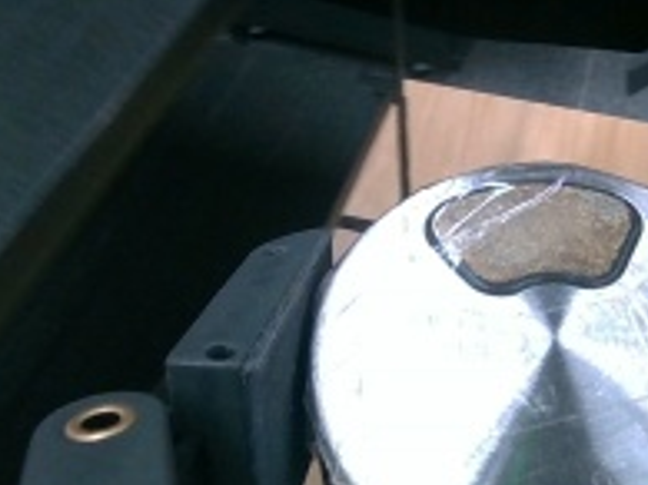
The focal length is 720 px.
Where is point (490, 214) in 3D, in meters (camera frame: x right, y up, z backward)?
(0.022, 0.004, -0.095)

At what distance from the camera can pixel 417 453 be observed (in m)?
0.077

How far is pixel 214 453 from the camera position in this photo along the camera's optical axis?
0.081 metres

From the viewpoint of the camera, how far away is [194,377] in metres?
0.079

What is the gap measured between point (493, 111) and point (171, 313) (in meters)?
0.429

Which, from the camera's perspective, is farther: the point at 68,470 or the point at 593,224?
the point at 593,224

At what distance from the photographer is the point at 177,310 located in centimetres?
47.8

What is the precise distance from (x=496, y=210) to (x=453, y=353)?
0.023 meters

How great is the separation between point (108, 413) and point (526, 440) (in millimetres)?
43

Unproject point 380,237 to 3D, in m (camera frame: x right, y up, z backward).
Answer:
(0.008, 0.001, -0.095)

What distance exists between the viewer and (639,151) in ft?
2.306

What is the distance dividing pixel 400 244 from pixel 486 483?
3.3 cm

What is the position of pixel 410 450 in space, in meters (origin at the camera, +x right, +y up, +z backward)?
(0.009, -0.022, -0.077)

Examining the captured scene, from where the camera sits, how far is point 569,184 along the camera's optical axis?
10.0 cm

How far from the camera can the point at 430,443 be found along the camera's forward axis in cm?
7.7

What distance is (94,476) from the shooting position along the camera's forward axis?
0.227 ft

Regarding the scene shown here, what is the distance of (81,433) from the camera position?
0.249 feet

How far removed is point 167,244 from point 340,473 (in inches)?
17.78
